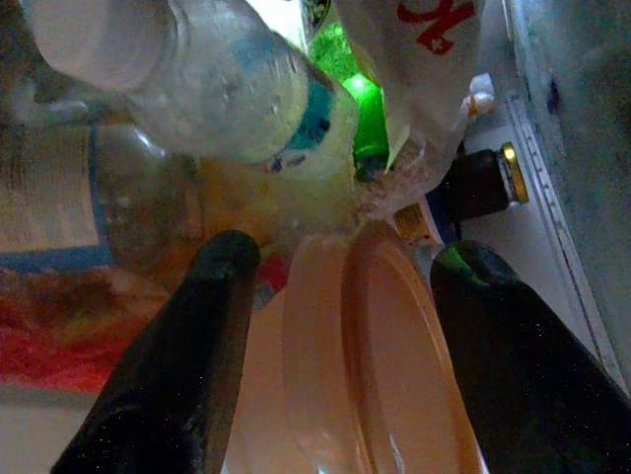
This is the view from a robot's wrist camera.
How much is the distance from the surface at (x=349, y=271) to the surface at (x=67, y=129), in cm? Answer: 16.4
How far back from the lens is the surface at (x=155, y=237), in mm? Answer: 210
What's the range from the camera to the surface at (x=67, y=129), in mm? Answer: 189
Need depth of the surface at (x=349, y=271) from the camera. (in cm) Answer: 10.9
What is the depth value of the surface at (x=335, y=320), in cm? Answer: 9.9
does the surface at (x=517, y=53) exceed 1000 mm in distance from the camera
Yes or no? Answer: no
